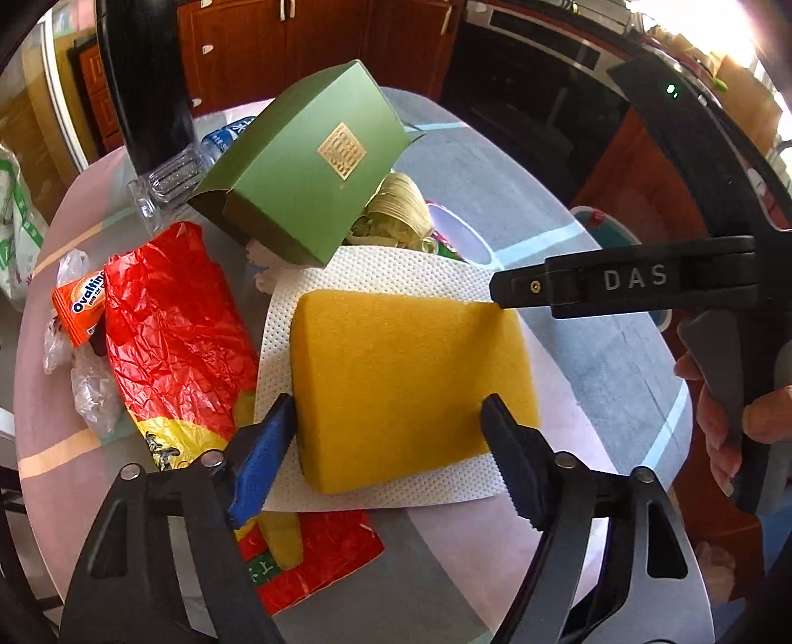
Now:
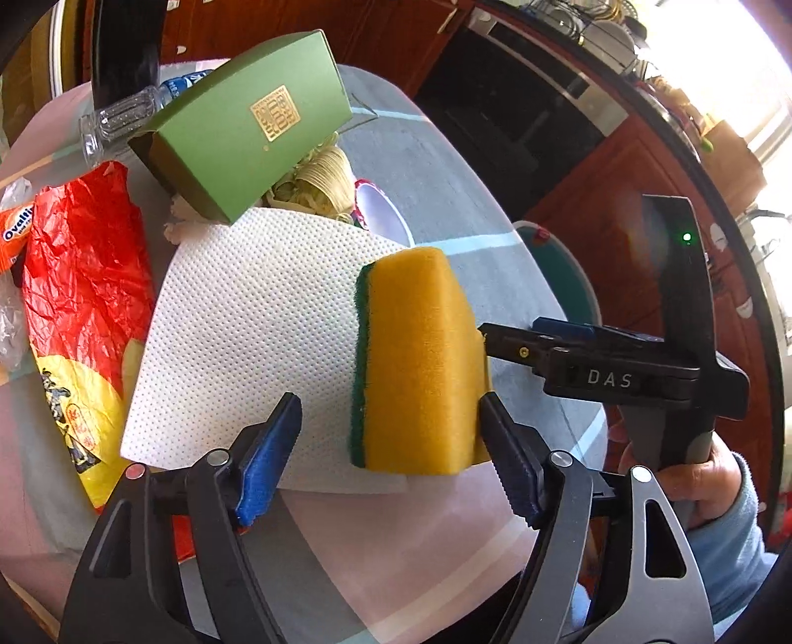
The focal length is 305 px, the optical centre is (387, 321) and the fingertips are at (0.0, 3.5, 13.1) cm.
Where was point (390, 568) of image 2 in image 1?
[510, 569]
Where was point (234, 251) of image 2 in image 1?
[333, 293]
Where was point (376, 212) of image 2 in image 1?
[447, 229]
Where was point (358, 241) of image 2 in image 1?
[447, 270]
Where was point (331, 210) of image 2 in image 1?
[413, 236]
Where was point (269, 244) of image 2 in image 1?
[366, 282]
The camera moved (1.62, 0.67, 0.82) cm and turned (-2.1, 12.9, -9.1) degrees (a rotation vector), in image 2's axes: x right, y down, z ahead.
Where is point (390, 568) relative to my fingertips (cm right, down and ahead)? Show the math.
Same point in image 1: (510, 569)
Lens distortion: too large to triangulate
Depth ≈ 12.4 cm
Right of the camera ≈ 0.2 cm
Down from the camera ≈ 13.3 cm
From the fingertips = (right, down, depth) - fingertips = (0.2, 13.3, 12.4) - (0.0, 3.5, 13.1) = (0.2, 9.8, -0.7) cm
Is that point where the fingertips would close? no
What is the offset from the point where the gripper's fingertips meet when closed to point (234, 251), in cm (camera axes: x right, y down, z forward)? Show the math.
Same point in image 1: (333, 293)
Lens distortion: too large to triangulate
Depth ≈ 12.7 cm
Right of the camera ≈ -7.1 cm
Down from the camera ≈ -3.3 cm
From the fingertips = (right, down, depth) - fingertips = (-7.1, -3.3, 12.7) - (0.0, 3.5, 13.1) = (-7.1, -6.8, -0.4) cm
Is that point where the fingertips would close? no
